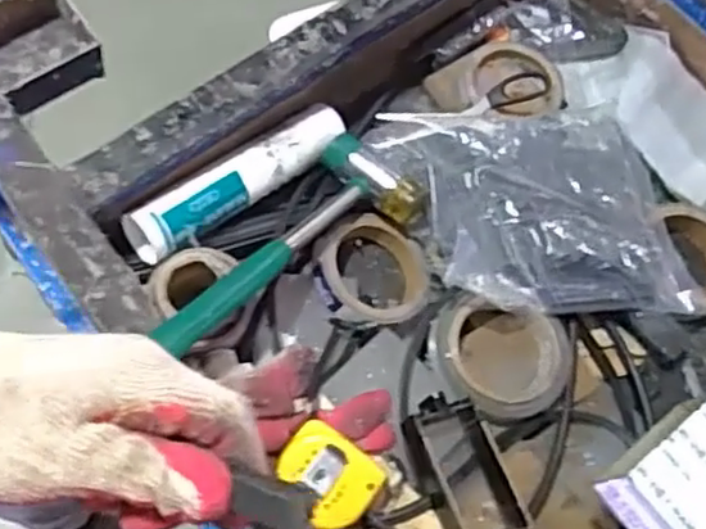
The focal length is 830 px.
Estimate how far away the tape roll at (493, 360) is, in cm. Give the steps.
Opposite edges: (432, 357), (573, 357)
Actual size ~ 11.5 cm
Size in the image = 573 - 432 = 141 px
Distance from the camera = focal length * actual size / size in the image = 830 * 11.5 / 141 = 67.7 cm
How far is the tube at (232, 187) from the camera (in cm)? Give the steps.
Opposite edges: (130, 246), (345, 126)
Actual size ~ 21.2 cm
Size in the image = sqrt((345 - 130)**2 + (246 - 126)**2) = 246 px
Distance from the camera = focal length * actual size / size in the image = 830 * 21.2 / 246 = 71.5 cm
